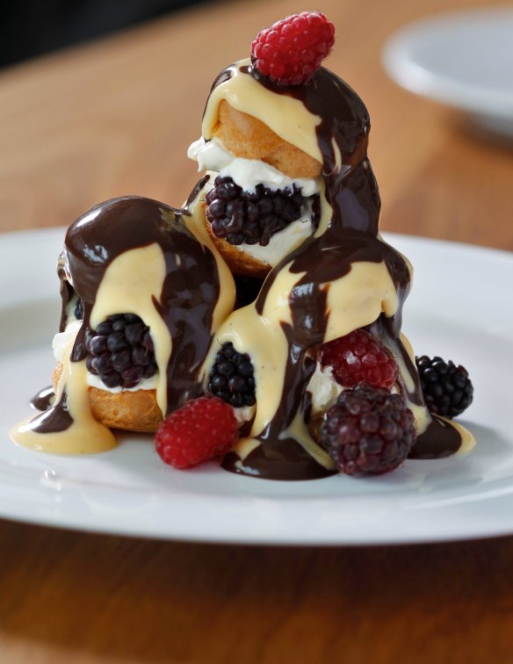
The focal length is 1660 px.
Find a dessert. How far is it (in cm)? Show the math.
Location: (248, 293)
Opposite edges: (202, 458), (325, 19)
Apparent size = √((325 - 202)² + (458 - 19)²) = 456 px
Actual size ≈ 12.7 cm
Depth = focal length × actual size / apparent size = 1660 × 12.7 / 456 = 46.2 cm
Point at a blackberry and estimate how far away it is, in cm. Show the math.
Location: (254, 211)
Opposite edges: (206, 212), (319, 210)
Apparent size = √((319 - 206)² + (212 - 210)²) = 113 px
Actual size ≈ 3.1 cm
Depth = focal length × actual size / apparent size = 1660 × 3.1 / 113 = 45.5 cm
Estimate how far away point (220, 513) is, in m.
0.41
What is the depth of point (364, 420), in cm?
43.8
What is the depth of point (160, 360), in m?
0.47
